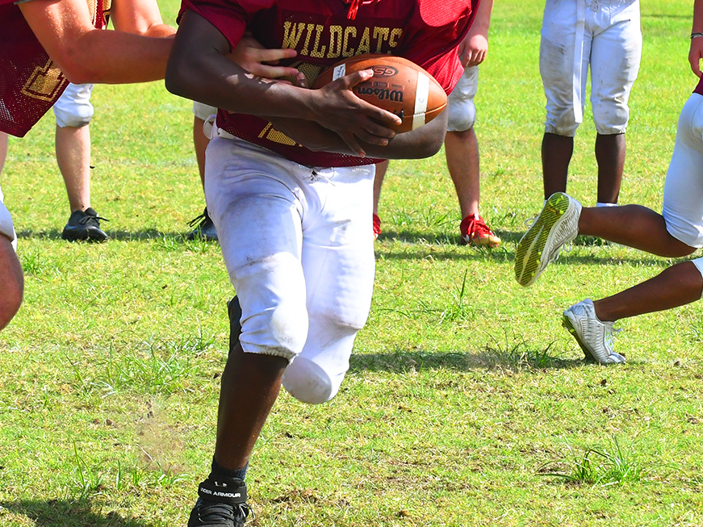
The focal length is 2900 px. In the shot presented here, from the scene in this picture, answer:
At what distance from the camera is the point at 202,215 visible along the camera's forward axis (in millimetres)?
15709

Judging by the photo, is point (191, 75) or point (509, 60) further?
point (509, 60)

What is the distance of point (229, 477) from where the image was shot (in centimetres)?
794

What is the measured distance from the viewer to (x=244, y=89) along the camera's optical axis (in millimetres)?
7441

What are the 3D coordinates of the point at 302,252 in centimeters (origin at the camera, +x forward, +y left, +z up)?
(823, 14, 3)

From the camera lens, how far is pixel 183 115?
23.8 m

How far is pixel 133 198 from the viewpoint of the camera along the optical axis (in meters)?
17.2

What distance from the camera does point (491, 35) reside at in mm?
34711

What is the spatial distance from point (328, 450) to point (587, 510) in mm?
1242

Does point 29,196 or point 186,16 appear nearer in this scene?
point 186,16

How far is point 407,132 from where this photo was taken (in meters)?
7.81

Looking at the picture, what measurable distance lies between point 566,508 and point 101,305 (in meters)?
4.56

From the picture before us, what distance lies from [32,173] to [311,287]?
1045 cm

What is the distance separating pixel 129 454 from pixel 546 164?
7281 millimetres

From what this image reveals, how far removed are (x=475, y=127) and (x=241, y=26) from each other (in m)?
15.0

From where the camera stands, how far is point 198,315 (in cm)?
1236

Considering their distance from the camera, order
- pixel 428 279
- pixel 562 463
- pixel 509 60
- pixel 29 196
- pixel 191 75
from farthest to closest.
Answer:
pixel 509 60 → pixel 29 196 → pixel 428 279 → pixel 562 463 → pixel 191 75

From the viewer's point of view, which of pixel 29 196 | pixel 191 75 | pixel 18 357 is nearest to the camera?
pixel 191 75

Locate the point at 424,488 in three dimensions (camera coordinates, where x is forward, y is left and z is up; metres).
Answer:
(8.74, -0.22, -0.68)

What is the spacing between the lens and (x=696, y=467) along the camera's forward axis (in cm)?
912

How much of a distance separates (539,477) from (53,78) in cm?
198

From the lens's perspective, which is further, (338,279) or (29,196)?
(29,196)

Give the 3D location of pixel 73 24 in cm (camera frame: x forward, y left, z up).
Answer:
(753, 72, 62)
